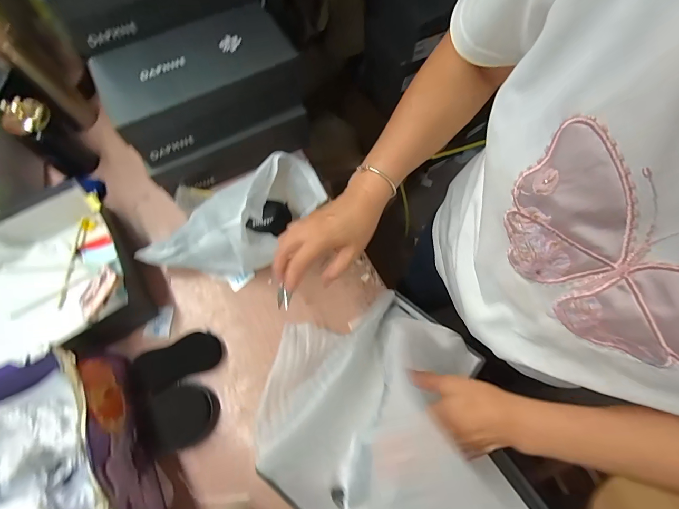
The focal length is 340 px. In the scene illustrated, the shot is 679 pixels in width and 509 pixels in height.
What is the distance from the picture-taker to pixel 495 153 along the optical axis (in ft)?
0.916

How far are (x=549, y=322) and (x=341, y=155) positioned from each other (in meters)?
1.018

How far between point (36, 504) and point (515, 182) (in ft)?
1.873

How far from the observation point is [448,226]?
47.2 cm

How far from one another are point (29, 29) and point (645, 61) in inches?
33.89

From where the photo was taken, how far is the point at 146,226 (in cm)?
66.4

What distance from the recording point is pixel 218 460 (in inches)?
19.74

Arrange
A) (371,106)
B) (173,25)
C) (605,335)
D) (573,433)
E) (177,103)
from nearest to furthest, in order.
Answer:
(605,335) < (573,433) < (177,103) < (173,25) < (371,106)

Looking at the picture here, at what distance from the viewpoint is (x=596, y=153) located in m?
0.199

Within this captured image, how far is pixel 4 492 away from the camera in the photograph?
37.7 cm

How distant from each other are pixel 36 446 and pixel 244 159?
1.672 feet

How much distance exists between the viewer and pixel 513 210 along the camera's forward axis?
10.55 inches

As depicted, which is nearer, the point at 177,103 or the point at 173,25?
the point at 177,103

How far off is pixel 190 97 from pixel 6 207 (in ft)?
1.203

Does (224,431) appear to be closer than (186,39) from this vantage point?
Yes

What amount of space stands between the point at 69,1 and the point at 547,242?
26.20 inches

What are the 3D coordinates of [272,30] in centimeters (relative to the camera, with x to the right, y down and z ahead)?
(-11.2, -37.8, 56.8)

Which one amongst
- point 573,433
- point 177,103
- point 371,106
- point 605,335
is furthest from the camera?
point 371,106

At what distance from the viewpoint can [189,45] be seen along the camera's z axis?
0.564 meters

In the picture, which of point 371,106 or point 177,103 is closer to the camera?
point 177,103

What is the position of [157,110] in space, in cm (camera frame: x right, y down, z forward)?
(-26.8, -21.3, 49.8)

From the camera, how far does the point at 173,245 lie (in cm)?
55.7

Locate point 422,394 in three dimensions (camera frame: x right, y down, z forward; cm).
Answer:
(9.3, 15.8, 37.9)
